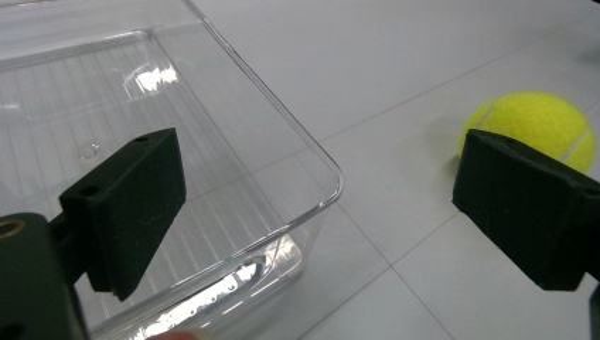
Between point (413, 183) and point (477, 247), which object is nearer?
point (477, 247)

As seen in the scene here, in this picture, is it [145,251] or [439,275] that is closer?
[145,251]

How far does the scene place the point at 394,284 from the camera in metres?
0.162

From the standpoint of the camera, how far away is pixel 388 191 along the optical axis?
0.197m

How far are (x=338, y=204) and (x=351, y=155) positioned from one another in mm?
42

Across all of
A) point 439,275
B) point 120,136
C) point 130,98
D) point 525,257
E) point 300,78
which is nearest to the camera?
point 525,257

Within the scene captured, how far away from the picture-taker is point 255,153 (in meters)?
0.200

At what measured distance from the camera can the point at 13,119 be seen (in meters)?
0.195

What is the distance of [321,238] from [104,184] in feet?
0.409

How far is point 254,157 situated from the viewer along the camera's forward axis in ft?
0.650

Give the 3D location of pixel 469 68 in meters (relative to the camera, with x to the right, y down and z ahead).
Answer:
(0.167, -0.101, 0.302)

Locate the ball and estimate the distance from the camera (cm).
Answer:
(529, 128), 16.4 cm

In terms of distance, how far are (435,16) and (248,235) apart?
0.349 meters

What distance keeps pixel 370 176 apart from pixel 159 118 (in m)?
0.148

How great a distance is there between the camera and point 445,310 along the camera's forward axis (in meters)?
0.157

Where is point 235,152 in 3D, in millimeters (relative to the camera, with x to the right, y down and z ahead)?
(-42, -12, 199)

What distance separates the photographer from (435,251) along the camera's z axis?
0.177m

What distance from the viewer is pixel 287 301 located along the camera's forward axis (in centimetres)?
14.9
